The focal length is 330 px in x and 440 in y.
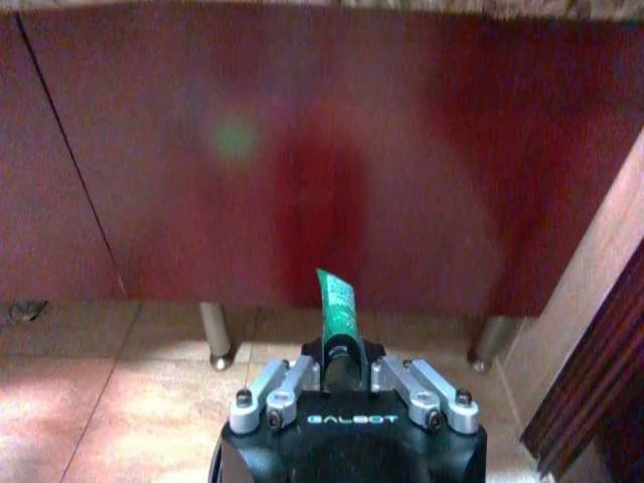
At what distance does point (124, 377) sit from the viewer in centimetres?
73.2

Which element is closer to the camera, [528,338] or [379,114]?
[379,114]

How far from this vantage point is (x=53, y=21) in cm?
37.7

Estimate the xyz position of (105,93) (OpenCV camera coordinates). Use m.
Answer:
(-0.283, -0.150, 0.417)

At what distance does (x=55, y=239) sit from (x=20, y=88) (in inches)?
7.41

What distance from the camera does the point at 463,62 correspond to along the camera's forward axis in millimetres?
398

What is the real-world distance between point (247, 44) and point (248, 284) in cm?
30.1

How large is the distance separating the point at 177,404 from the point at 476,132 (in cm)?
69.6

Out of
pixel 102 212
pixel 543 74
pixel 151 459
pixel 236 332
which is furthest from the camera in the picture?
pixel 236 332

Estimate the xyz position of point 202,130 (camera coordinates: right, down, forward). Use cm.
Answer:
(-16.6, -12.0, 44.1)

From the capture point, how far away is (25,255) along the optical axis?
1.777 feet

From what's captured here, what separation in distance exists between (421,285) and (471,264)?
0.286 feet

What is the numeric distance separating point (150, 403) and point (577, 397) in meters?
0.815

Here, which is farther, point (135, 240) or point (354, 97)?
point (135, 240)

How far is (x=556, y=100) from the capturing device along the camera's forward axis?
419 millimetres

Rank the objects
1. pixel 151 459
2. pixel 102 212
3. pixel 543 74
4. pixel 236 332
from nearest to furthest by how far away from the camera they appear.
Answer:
pixel 543 74
pixel 102 212
pixel 151 459
pixel 236 332

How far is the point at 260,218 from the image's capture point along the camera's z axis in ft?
1.677

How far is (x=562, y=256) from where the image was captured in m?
0.545

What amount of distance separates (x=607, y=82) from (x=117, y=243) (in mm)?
719

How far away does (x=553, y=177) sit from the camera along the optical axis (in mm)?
475

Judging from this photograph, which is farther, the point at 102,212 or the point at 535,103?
the point at 102,212

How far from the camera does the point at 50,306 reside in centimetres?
83.4

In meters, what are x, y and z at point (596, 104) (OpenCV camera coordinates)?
(0.350, -0.140, 0.421)
